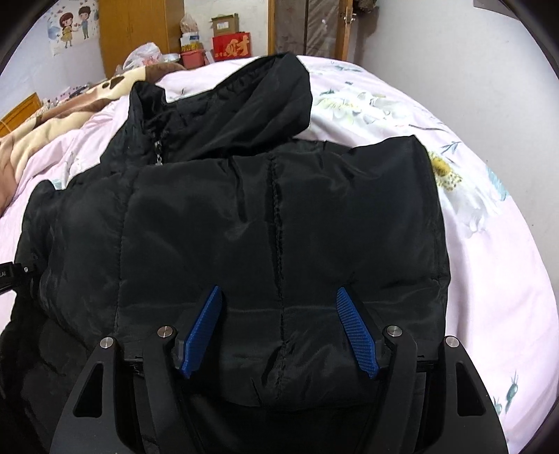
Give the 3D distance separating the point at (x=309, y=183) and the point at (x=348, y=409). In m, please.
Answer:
0.132
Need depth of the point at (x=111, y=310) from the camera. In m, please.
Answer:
0.105
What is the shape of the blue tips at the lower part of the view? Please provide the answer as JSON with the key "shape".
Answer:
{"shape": "elongated and tapered"}
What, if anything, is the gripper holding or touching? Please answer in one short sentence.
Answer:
The gripper does not appear to be grasping anything, although its separated fingers are over the black item and may be touching it.
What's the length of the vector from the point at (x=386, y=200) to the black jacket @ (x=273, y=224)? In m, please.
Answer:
0.076
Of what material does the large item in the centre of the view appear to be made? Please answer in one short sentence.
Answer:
It appears to be made of soft, wrinkled fabric.
